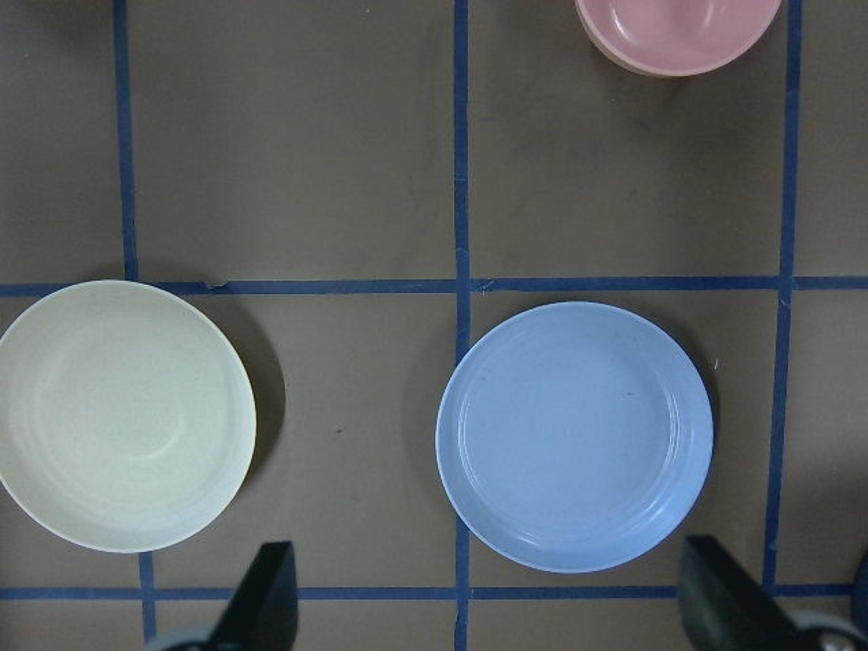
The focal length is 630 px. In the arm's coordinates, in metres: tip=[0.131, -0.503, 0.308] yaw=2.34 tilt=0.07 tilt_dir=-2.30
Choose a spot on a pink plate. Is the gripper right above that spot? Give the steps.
Pink plate: at (653, 37)
Where the gripper would land: (457, 389)
Gap right in the picture ≈ 0.142 m
Gap up in the picture ≈ 0.246 m
Picture right, in the arm's axes = (cos(yaw), sin(yaw)) = (cos(2.34), sin(2.34)) = (-0.696, 0.718)
Picture up, in the arm's axes = (-sin(yaw), cos(yaw)) = (-0.718, -0.696)
Move = gap right * picture right + gap up * picture up = 0.142 * (-0.696, 0.718) + 0.246 * (-0.718, -0.696) = (-0.275, -0.069) m
New position = tip + move = (0.131, -0.503) + (-0.275, -0.069) = (-0.144, -0.572) m
Distance to move = sqrt((-0.275)^2 + (-0.069)^2) = 0.284 m
Lined up (within 0.02 m)? 0.284 >= 0.02, so no
